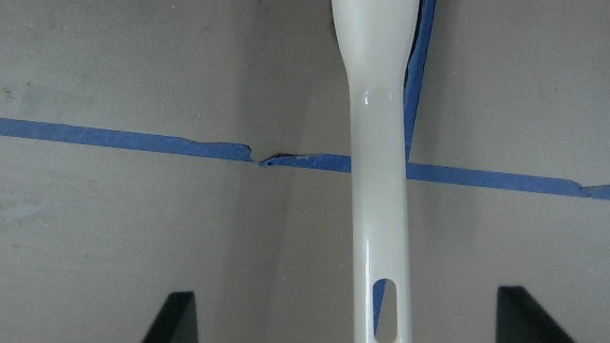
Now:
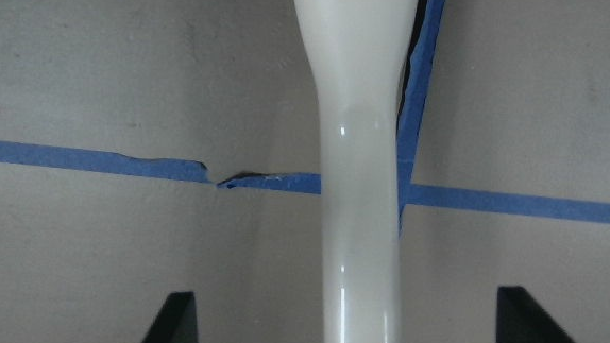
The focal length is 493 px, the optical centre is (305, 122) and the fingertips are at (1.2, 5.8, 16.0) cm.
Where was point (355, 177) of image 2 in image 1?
[376, 147]
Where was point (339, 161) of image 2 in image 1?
[364, 135]
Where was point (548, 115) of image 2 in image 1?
[511, 109]
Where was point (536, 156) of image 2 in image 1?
[502, 141]
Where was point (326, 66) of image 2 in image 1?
[354, 58]
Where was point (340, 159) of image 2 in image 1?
[365, 133]
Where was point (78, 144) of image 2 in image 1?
[151, 130]
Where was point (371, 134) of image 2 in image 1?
[387, 110]
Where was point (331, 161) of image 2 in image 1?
[358, 135]
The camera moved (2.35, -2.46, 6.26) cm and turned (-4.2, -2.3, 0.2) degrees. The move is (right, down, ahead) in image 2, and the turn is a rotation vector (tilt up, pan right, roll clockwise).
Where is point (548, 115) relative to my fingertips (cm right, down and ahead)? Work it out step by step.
Match in image 1: (511, 109)
Lens distortion: small
With the camera's turn undone = (511, 109) rotated by (4.2, 2.3, -0.2) degrees = (536, 71)
Parallax in y = 71 − 115 = -44 px
Pixels from centre = 71 − 122 = -51 px
Depth = (focal length × move down − pixels from centre × move ahead) / parallax = (493 × (-2.46) − (-51) × 6.26) / (-44) = (-1212.78 − (-319.26)) / (-44) = -893.52 / (-44) = 20.3 cm
Right of the camera = (x − centre x) × depth / focal length = (548 − 305) × 20.3 / 493 = 10.0 cm
Down from the camera = (y − centre y) × depth / focal length = (115 − 122) × 20.3 / 493 = -0.3 cm
Offset = (right, down, depth) − fingertips = (10.0, -0.3, 20.3) − (1.2, 5.8, 16.0) = (8.8, -6.1, 4.3) cm
Would the fingertips close on that exact spot? no
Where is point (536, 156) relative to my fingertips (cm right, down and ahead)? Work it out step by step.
Match in image 1: (502, 141)
Lens distortion: small
With the camera's turn undone = (502, 141) rotated by (4.2, 2.3, -0.2) degrees = (525, 104)
Parallax in y = 104 − 156 = -52 px
Pixels from centre = 104 − 122 = -18 px
Depth = (focal length × move down − pixels from centre × move ahead) / parallax = (493 × (-2.46) − (-18) × 6.26) / (-52) = (-1212.78 − (-112.68)) / (-52) = -1100.1 / (-52) = 21.2 cm
Right of the camera = (x − centre x) × depth / focal length = (536 − 305) × 21.2 / 493 = 9.9 cm
Down from the camera = (y − centre y) × depth / focal length = (156 − 122) × 21.2 / 493 = 1.5 cm
Offset = (right, down, depth) − fingertips = (9.9, 1.5, 21.2) − (1.2, 5.8, 16.0) = (8.7, -4.3, 5.2) cm
Would the fingertips close on that exact spot? no
